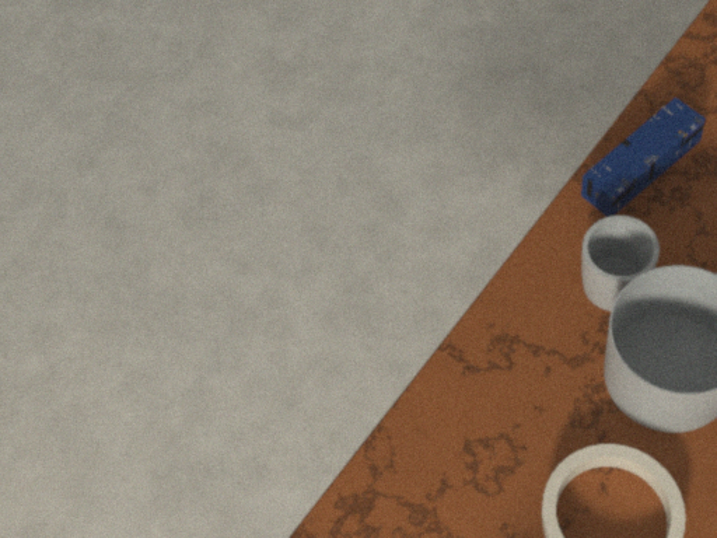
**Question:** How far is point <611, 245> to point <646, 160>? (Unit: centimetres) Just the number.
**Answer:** 7.7

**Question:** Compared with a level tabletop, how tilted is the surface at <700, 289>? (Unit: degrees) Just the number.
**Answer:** 89

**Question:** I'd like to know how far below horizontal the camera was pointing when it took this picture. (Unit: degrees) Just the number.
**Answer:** 61

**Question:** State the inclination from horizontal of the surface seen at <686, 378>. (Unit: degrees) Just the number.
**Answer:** 0

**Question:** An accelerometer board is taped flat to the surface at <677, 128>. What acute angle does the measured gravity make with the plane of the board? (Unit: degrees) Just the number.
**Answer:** 90

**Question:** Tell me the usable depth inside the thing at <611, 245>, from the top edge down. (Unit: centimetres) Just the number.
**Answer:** 5.3

